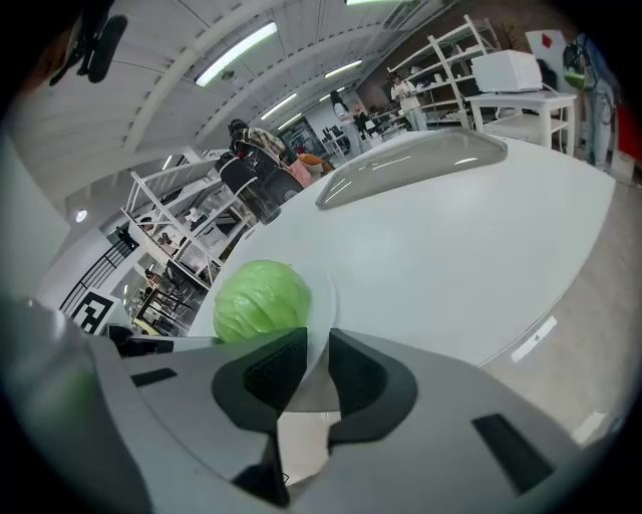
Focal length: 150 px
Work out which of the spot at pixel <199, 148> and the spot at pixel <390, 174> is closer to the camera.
the spot at pixel <390, 174>

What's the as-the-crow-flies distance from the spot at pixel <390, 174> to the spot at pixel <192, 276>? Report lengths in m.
roughly 2.336 m

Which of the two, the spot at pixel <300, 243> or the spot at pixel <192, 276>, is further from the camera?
the spot at pixel <192, 276>

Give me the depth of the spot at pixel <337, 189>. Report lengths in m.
roughly 0.323 m

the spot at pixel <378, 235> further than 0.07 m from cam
yes

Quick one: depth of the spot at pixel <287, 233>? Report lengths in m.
roughly 0.320 m

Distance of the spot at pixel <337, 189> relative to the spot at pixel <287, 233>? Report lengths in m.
roughly 0.149 m

